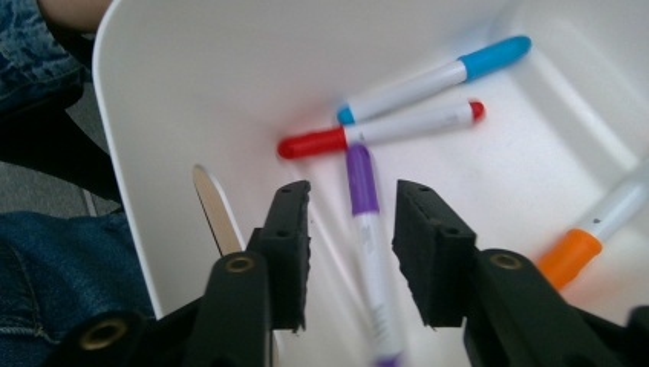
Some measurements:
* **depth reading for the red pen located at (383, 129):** 8.4 in.
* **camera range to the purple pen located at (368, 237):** 8.0 in.
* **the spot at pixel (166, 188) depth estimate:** 4.3 in.
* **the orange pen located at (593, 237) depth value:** 7.0 in.
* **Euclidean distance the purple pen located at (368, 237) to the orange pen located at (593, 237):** 4.7 in.
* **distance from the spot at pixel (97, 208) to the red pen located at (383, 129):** 39.4 in.
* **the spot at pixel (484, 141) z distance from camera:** 8.4 in.
